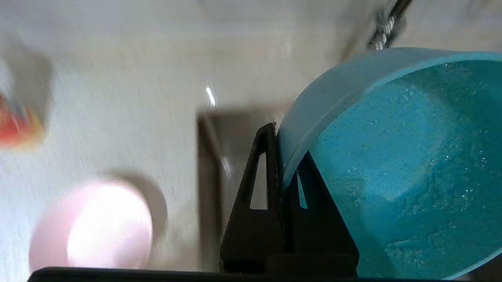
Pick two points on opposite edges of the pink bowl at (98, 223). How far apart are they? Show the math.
True span ≈ 14.8 cm
Endpoints: (36, 226), (152, 222)
Span in the image = √((152 - 36)² + (226 - 222)²) = 116 px
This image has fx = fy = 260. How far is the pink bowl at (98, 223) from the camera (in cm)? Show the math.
Distance = focal length × true span / span in the image = 260 × 14.8 / 116 = 33.2 cm
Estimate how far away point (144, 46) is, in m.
0.437
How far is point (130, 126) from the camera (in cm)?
39.0
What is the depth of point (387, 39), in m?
0.357
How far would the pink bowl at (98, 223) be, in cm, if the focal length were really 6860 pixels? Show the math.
Distance = focal length × true span / span in the image = 6860 × 14.8 / 116 = 875.2 cm
